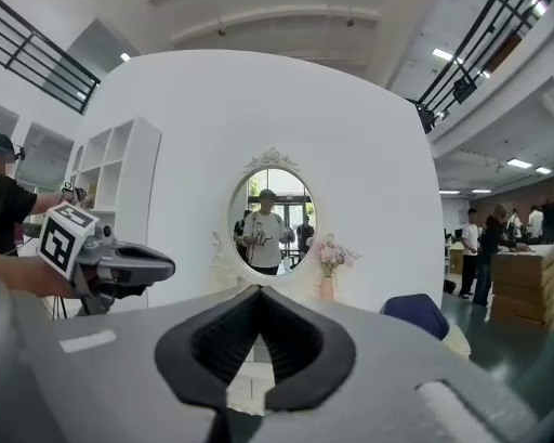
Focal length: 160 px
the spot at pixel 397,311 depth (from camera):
73 cm
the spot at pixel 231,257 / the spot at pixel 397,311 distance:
94 cm
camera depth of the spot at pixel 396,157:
81 cm
